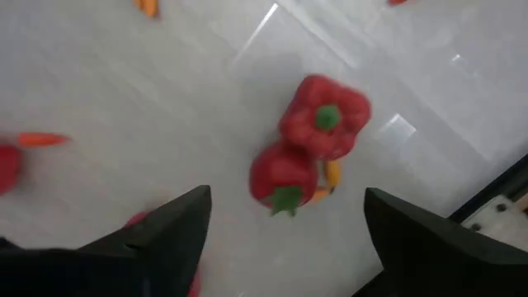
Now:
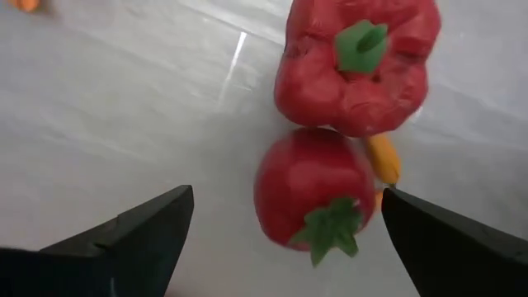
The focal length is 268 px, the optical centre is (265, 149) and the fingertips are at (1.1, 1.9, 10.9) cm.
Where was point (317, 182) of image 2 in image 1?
[286, 173]
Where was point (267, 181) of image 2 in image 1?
[259, 164]
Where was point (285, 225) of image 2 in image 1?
[263, 190]
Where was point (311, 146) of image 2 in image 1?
[291, 153]
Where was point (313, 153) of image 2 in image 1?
[289, 158]
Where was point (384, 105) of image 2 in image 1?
[329, 149]
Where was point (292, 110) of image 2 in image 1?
[286, 136]
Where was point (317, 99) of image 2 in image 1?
[299, 135]
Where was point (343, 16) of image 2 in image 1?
[323, 100]
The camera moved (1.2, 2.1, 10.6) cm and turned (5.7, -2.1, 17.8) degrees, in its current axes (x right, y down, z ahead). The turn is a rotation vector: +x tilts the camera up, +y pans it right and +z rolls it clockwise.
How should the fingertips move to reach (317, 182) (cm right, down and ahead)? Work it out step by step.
Match in image 1: (286, 173)
Lens distortion: small
Corrected for the turn = (286, 173) rotated by (-5.7, 2.1, -17.8) degrees = (307, 191)
Disparity in x = 307 - 317 = -10 px
Pixels from centre = 307 - 265 = 42 px
Depth = (focal length * move right - pixels from centre * move ahead) / disparity = (268 * 1.2 - 42 * 10.6) / (-10) = (321.6 - 445.2) / (-10) = -123.6 / (-10) = 12.4 cm
Right of the camera = (x - centre x) * depth / focal length = (317 - 265) * 12.4 / 268 = 2.4 cm
Down from the camera = (y - centre y) * depth / focal length = (182 - 149) * 12.4 / 268 = 1.5 cm
From the fingertips = (right, down, depth) - fingertips = (2.4, 1.5, 12.4) - (1.1, 1.9, 10.9) = (1.3, -0.4, 1.5) cm
Is that point where the fingertips would close? maybe
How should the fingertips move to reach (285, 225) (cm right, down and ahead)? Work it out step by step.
Match in image 1: (263, 190)
Lens distortion: small
Corrected for the turn = (263, 190) rotated by (-5.7, 2.1, -17.8) degrees = (290, 215)
Disparity in y = 215 - 225 = -10 px
Pixels from centre = 215 - 149 = 66 px
Depth = (focal length * move down - pixels from centre * move ahead) / disparity = (268 * 2.1 - 66 * 10.6) / (-10) = (562.8 - 699.6) / (-10) = -136.8 / (-10) = 13.7 cm
Right of the camera = (x - centre x) * depth / focal length = (285 - 265) * 13.7 / 268 = 1.0 cm
Down from the camera = (y - centre y) * depth / focal length = (225 - 149) * 13.7 / 268 = 3.9 cm
From the fingertips = (right, down, depth) - fingertips = (1.0, 3.9, 13.7) - (1.1, 1.9, 10.9) = (-0.1, 2.0, 2.8) cm
Is that point where the fingertips would close? no
